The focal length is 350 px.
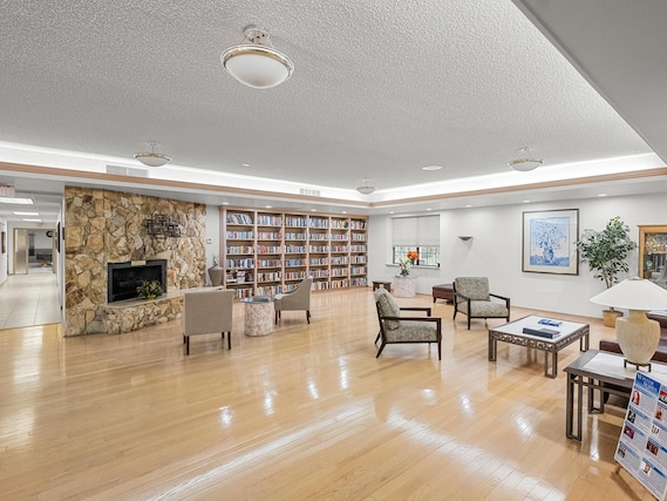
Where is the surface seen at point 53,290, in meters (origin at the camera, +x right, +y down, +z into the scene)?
(-8.85, 1.26, 11.28)

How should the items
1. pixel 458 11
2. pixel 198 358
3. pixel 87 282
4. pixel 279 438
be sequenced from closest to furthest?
1. pixel 458 11
2. pixel 279 438
3. pixel 198 358
4. pixel 87 282

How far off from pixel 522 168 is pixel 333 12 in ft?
11.6

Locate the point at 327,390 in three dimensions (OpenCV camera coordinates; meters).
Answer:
(-0.06, 1.45, 3.68)

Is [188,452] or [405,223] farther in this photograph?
[405,223]

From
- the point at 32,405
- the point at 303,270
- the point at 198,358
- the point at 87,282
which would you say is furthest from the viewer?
the point at 303,270

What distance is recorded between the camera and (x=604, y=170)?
548cm

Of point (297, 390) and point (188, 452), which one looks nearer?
point (188, 452)

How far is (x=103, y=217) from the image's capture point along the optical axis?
20.4ft

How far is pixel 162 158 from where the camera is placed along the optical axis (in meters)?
4.21

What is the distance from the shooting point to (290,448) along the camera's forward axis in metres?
2.64

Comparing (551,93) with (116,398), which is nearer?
(551,93)

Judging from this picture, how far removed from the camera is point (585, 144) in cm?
459

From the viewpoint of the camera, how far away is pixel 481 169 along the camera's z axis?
245 inches

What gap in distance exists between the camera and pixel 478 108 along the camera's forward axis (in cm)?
336

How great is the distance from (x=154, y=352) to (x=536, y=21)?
5424mm

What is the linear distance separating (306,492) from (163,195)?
6243mm

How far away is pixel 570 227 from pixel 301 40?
286 inches

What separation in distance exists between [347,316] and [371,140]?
13.1ft

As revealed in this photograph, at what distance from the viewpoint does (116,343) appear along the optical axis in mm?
5484

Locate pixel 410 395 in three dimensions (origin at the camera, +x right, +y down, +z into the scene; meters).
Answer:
(0.77, 1.45, 3.50)

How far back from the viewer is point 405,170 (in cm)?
636

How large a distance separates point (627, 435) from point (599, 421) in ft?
2.52
